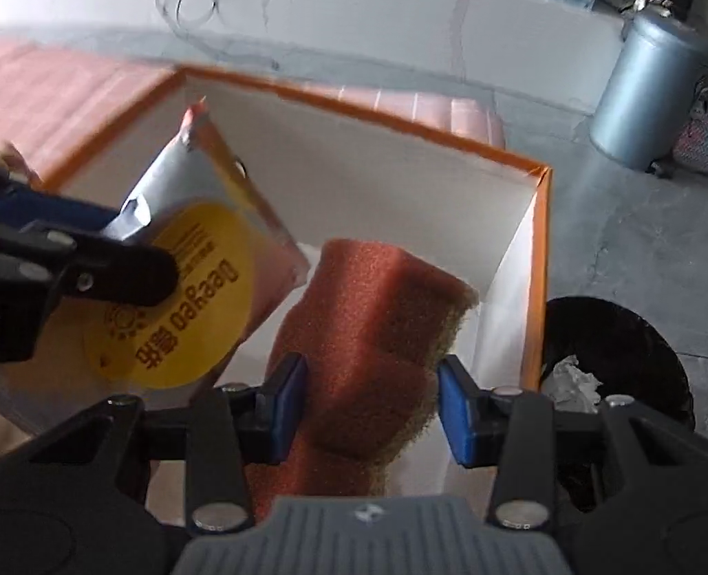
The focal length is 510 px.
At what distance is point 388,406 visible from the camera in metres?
0.128

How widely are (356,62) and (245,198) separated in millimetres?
1358

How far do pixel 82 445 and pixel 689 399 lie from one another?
60.9 cm

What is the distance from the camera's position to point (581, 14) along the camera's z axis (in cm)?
116.1

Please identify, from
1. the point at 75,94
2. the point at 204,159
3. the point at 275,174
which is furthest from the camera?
the point at 75,94

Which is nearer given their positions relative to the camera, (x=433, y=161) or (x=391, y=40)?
(x=433, y=161)

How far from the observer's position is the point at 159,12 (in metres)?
1.344

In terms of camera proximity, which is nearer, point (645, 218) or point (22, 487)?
point (22, 487)

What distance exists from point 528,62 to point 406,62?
353 millimetres

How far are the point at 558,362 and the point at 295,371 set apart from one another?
58.2cm

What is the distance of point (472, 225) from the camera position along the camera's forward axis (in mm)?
281

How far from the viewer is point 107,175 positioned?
233 mm

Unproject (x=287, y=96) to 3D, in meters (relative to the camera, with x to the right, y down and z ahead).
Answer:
(-0.035, -0.100, 0.257)

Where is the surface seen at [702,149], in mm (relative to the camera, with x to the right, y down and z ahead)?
(1018, -385, 1217)

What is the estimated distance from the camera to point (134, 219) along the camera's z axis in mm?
150

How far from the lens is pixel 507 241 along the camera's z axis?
0.282m

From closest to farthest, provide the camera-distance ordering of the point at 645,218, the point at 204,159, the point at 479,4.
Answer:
the point at 204,159 → the point at 645,218 → the point at 479,4

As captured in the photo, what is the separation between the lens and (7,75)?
454 millimetres

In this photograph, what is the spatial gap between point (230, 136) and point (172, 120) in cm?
3.6

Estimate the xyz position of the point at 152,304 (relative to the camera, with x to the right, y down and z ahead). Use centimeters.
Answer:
(-6.0, 0.6, 14.5)

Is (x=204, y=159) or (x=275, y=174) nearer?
(x=204, y=159)

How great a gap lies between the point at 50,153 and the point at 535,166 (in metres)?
0.380

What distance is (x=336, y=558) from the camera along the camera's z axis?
0.174 ft
